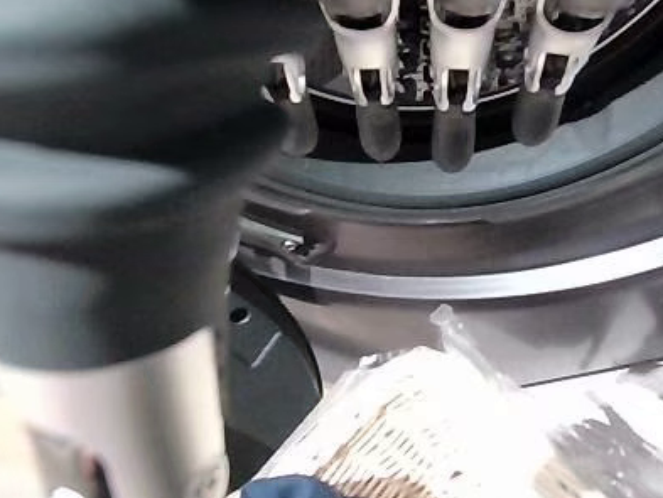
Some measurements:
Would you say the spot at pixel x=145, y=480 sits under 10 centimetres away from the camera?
yes
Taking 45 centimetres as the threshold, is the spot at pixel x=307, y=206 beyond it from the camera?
no
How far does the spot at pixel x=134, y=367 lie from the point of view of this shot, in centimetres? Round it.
7 centimetres
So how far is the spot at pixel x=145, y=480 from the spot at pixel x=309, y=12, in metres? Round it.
0.06 metres
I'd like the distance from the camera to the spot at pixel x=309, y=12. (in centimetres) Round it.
6 centimetres
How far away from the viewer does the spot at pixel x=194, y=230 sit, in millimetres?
63 millimetres
